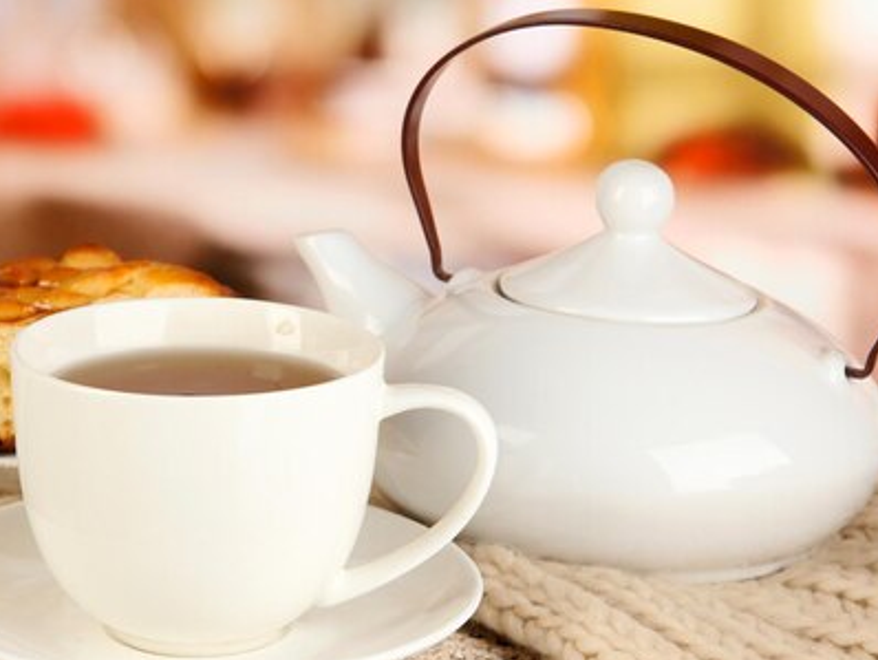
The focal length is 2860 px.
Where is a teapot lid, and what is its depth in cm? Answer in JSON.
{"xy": [629, 263], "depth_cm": 83.9}
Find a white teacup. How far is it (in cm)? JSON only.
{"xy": [215, 471], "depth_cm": 73.4}
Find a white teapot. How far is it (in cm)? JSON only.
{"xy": [629, 371], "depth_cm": 81.7}
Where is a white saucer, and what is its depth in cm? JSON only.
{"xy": [87, 658], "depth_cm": 75.8}
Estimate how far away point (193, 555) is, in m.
0.743
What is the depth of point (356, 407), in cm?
75.3
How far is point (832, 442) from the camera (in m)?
0.828
